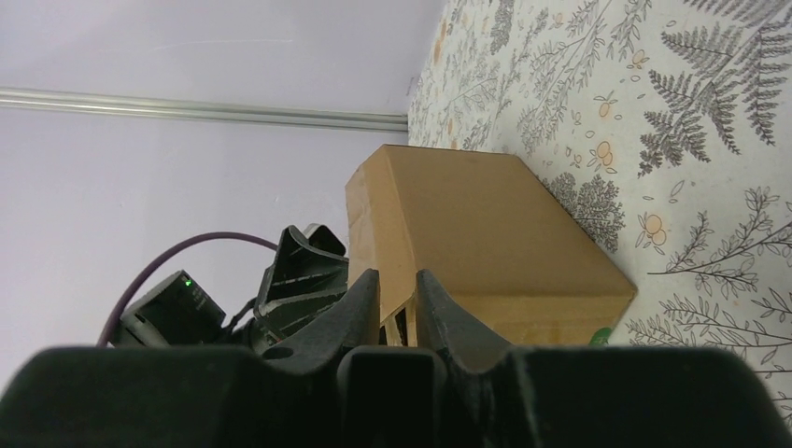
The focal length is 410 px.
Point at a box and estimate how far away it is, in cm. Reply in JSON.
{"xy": [455, 214], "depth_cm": 24.7}
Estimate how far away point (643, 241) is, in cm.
20.9
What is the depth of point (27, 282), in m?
0.751
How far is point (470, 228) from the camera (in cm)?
23.7
